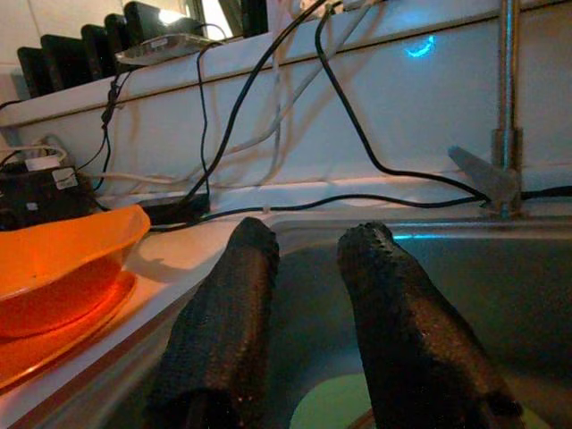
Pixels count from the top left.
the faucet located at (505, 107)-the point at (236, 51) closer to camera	faucet located at (505, 107)
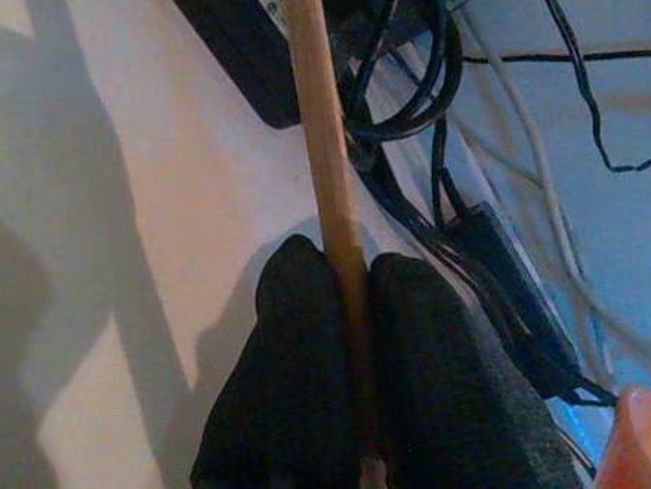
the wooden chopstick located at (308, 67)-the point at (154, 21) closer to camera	wooden chopstick located at (308, 67)
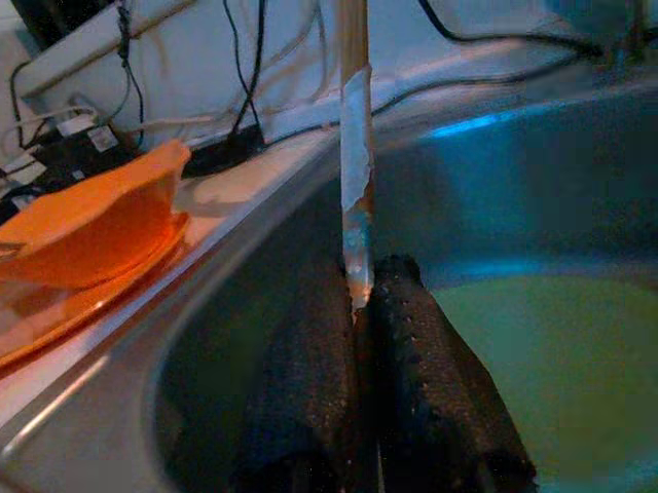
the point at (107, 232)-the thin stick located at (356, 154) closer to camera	thin stick located at (356, 154)
